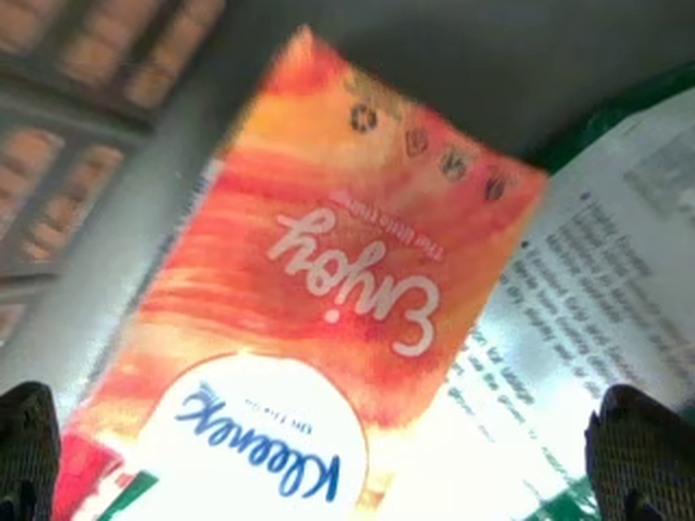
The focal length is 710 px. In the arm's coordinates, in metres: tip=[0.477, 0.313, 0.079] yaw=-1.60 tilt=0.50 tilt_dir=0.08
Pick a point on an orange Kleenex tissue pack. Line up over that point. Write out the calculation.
Orange Kleenex tissue pack: pixel (346, 305)
Going straight down, the gripper lands at: (319, 383)
Gap right in the image ≈ 0.004 m
Gap up in the image ≈ 0.013 m
Image right, in the arm's axes = (cos(yaw), sin(yaw)) = (cos(-1.60), sin(-1.60)) = (-0.029, -1.000)
Image up, in the arm's axes = (-sin(yaw), cos(yaw)) = (1.000, -0.029)
Move = gap right × image right + gap up × image up = 0.004 × (-0.029, -1.000) + 0.013 × (1.000, -0.029) = (0.013, -0.004) m
New position = tip + move = (0.477, 0.313) + (0.013, -0.004) = (0.490, 0.309) m
Length of the move = √(0.013² + (-0.004)²) = 0.014 m
Lined up before the move (within 0.02 m)? 0.014 < 0.02, so yes
